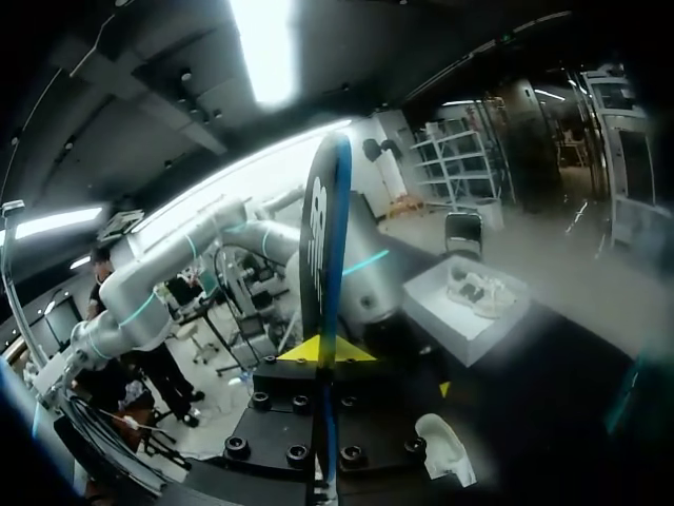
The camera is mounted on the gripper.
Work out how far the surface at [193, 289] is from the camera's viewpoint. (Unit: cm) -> Approximately 377.0 cm
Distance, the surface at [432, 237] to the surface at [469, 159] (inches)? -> Approximately 73.5 in
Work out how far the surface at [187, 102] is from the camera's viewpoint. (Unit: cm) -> Approximately 205.4 cm
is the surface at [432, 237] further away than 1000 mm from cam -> Yes
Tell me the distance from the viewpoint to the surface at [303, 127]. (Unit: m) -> Approximately 4.248 m
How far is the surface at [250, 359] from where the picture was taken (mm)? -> Approximately 1899 mm
